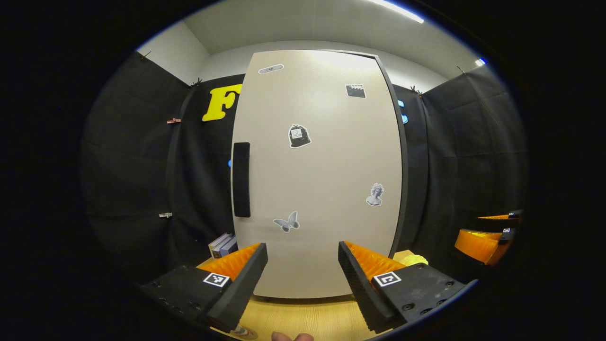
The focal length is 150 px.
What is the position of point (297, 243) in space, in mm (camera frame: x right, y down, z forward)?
(-10, 175, 296)

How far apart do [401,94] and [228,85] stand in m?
1.28

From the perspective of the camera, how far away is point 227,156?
2.608 feet

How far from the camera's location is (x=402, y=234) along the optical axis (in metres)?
0.83

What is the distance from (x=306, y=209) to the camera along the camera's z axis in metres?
0.29

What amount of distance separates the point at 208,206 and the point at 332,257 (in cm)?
81.5

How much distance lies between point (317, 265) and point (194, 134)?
1.06 metres

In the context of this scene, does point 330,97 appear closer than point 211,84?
Yes

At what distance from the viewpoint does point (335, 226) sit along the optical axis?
0.29 m

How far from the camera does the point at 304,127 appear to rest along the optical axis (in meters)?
0.30

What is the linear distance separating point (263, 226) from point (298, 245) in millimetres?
89

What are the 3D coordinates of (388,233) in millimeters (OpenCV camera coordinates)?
(199, 158, 281)

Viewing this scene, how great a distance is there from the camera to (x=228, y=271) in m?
0.08

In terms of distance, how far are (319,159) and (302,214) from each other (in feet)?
0.42

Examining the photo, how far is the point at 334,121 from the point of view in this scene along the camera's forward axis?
11.51 inches

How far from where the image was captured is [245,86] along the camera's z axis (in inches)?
12.33

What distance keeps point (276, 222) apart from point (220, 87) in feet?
3.65

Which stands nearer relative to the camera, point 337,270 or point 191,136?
point 337,270

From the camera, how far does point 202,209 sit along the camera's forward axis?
0.79m

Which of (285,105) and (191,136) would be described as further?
(191,136)

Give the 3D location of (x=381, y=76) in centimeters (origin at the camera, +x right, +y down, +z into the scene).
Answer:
(21.3, -29.0, 28.4)
